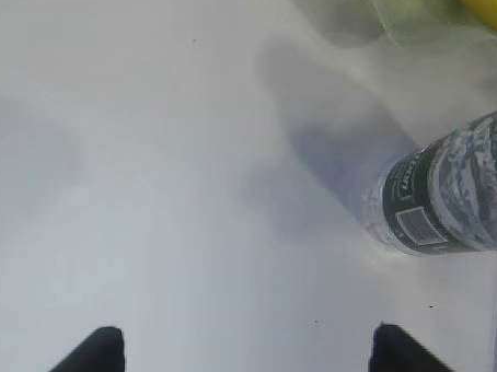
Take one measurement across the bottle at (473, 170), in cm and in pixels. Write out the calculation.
Actual span ≈ 5.7 cm
Edges: (471, 122), (479, 251)
Apparent span = sqrt((479 - 471)^2 + (251 - 122)^2) = 129 px
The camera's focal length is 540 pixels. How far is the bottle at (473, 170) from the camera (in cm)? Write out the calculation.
Distance from the camera = focal length * actual span / apparent span = 540 * 5.7 / 129 = 23.9 cm
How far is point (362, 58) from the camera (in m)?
0.34
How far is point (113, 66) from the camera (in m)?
0.31
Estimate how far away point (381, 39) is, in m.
0.34
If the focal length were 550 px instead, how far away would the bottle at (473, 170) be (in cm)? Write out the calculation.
Distance from the camera = focal length * actual span / apparent span = 550 * 5.7 / 129 = 24.3 cm
